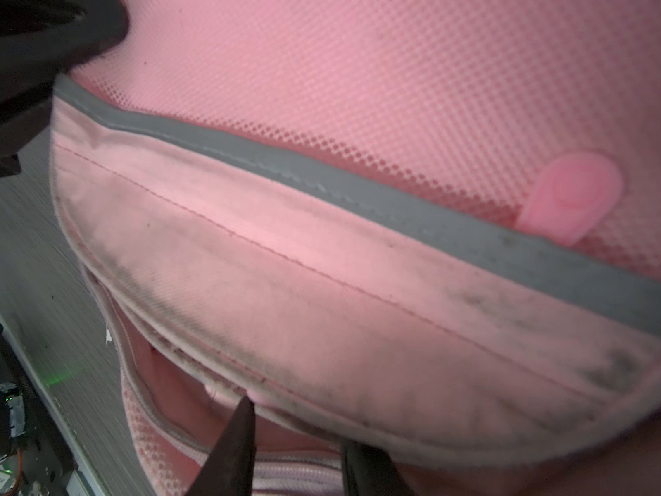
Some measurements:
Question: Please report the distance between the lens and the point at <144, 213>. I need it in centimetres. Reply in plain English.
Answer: The z-distance from the camera to the point at <144, 213> is 9.9 centimetres.

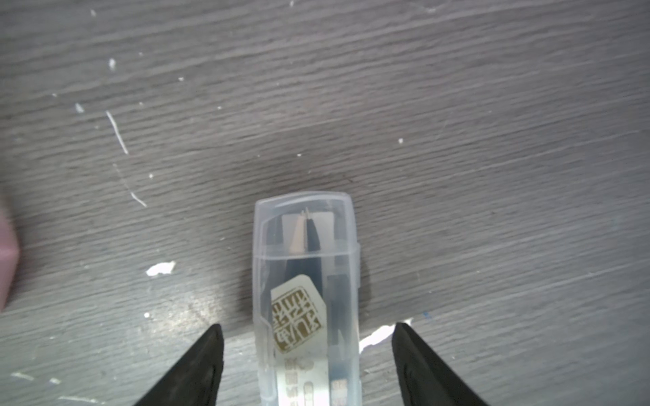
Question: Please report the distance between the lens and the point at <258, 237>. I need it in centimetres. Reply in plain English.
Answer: The z-distance from the camera to the point at <258, 237> is 9.6 centimetres.

